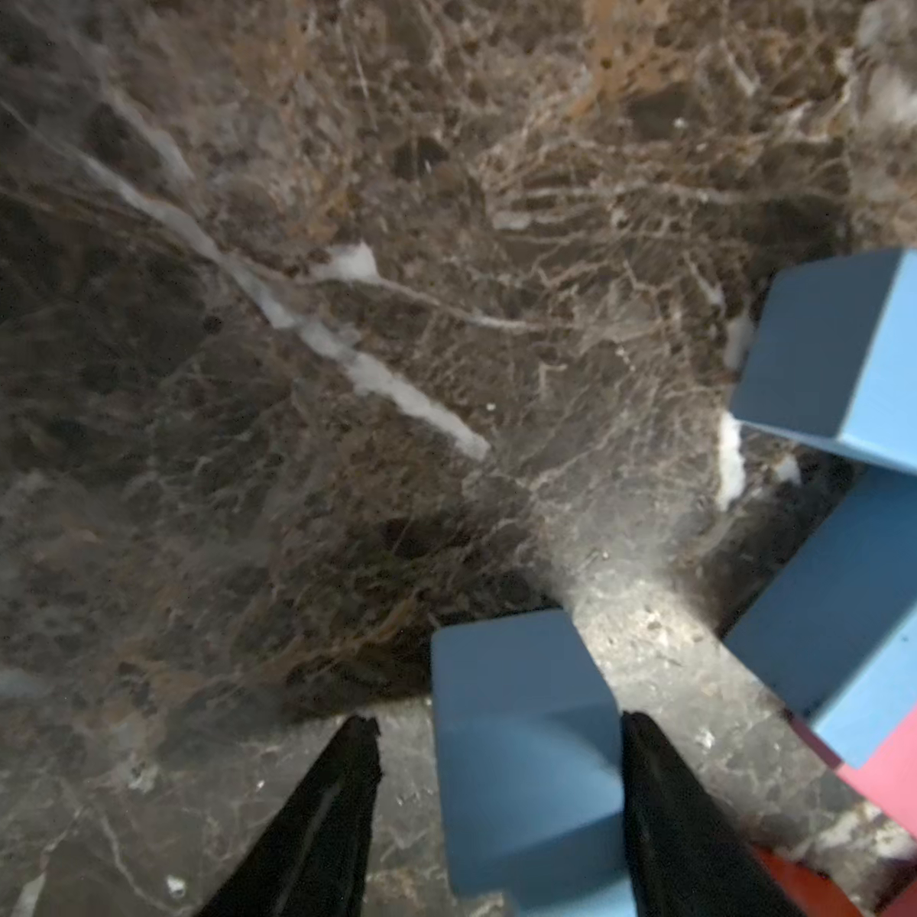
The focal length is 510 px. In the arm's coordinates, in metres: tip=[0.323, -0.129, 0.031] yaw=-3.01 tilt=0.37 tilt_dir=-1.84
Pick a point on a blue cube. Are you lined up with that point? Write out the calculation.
Blue cube: pixel (521, 762)
Where the gripper would land: (489, 736)
Gap right in the picture ~ 0.002 m
Gap up in the picture ~ 0.008 m (measured parallel to the ground, though from here the point appears below the landing spot)
Picture right, in the arm's axes = (cos(yaw), sin(yaw)) = (cos(-3.01), sin(-3.01)) = (-0.991, -0.131)
Picture up, in the arm's axes = (-sin(yaw), cos(yaw)) = (0.131, -0.991)
Move = gap right * picture right + gap up * picture up = 0.002 * (-0.991, -0.131) + 0.008 * (0.131, -0.991) = (-0.001, -0.008) m
Target = tip + move = (0.323, -0.129) + (-0.001, -0.008) = (0.322, -0.137) m
Distance to move = sqrt((-0.001)**2 + (-0.008)**2) = 0.008 m
Lined up (within 0.02 m)? 0.008 < 0.02, so yes
